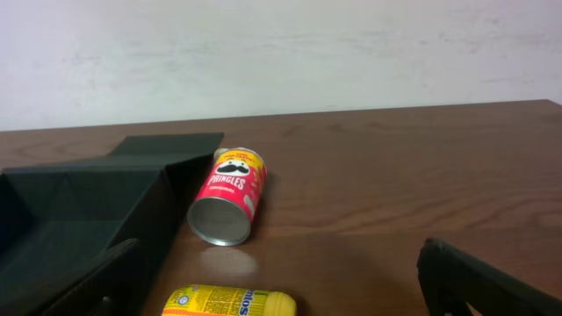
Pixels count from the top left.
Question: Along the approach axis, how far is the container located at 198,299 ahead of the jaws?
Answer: 68 mm forward.

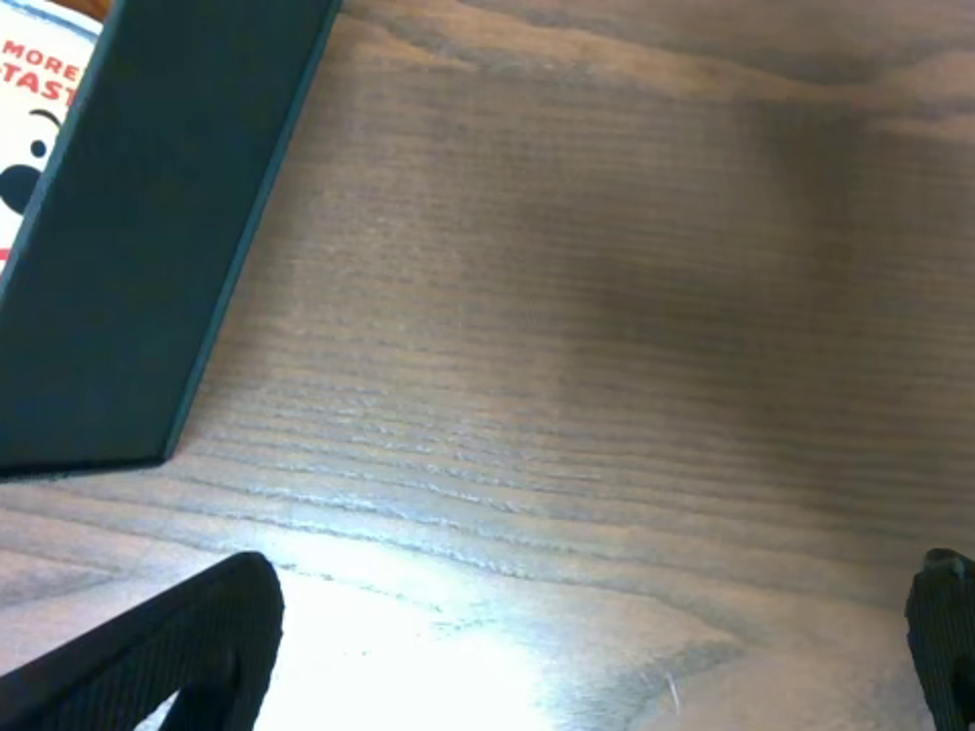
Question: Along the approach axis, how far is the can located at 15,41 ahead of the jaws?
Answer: 92 mm forward.

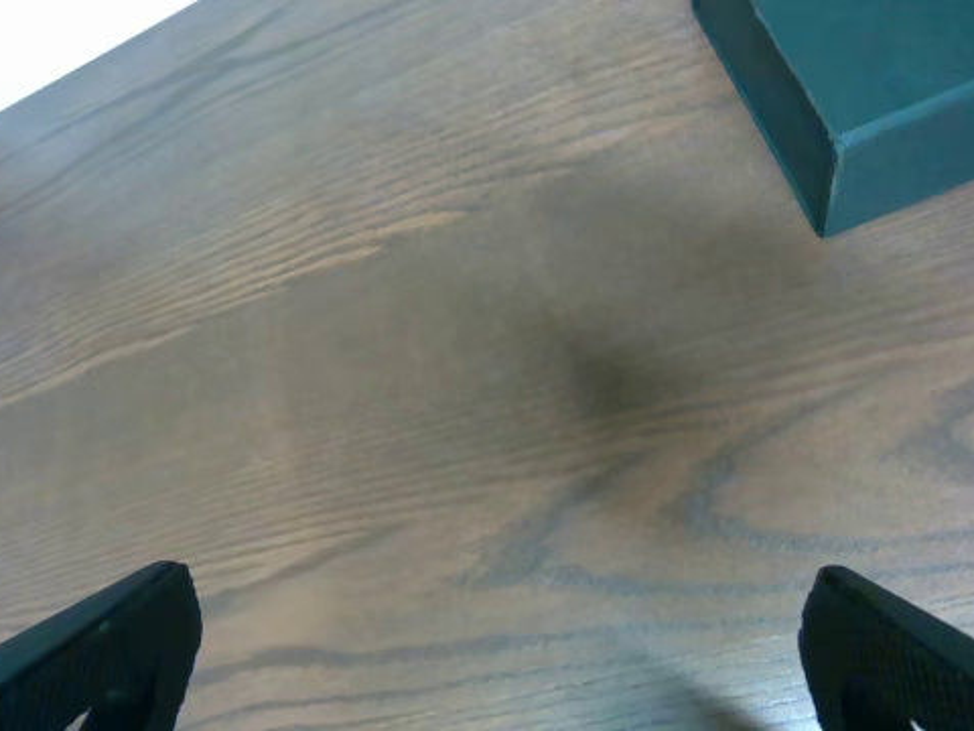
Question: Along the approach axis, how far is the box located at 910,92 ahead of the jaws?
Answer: 221 mm forward.

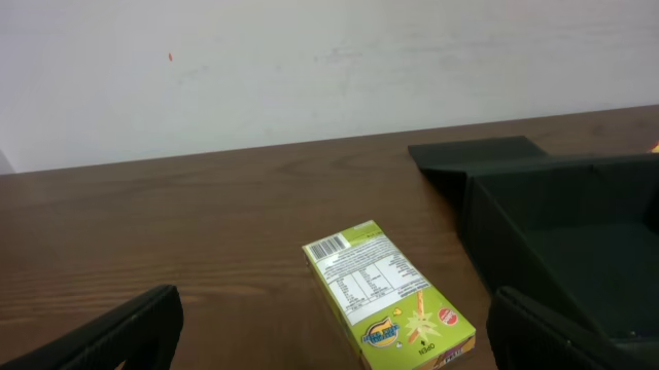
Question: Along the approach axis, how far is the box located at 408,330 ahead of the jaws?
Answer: 100 mm forward.

